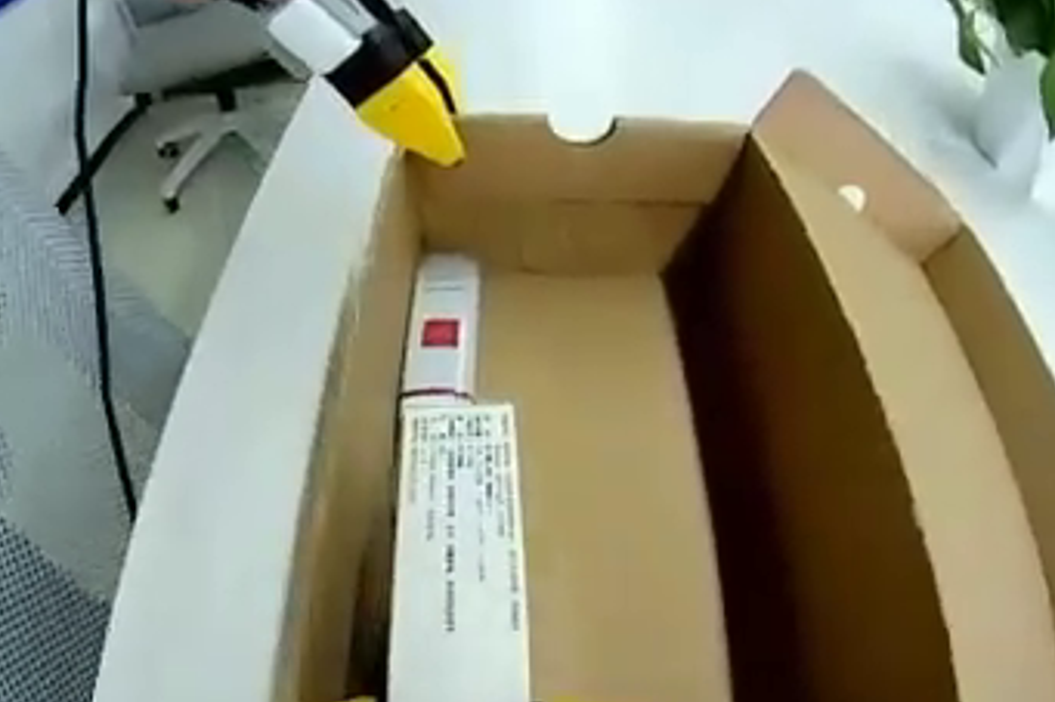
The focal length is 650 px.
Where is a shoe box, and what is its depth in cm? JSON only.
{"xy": [870, 462], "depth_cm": 16.2}
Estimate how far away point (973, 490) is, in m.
0.174
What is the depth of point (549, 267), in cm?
31.1
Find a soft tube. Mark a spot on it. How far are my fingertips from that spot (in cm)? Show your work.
Where the fingertips would meet: at (512, 684), depth ≈ 12.8 cm
Soft tube: at (462, 616), depth ≈ 12.3 cm
Forward = object depth − fingertip depth = 12.3 − 12.8 = -0.5 cm
Right of the fingertips ≈ -1.0 cm
Down from the fingertips ≈ -1.7 cm
Distance = √(forward² + right² + down²) = √((-0.5)² + (-1.0)² + (-1.7)²) = 2.0 cm
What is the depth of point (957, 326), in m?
0.266
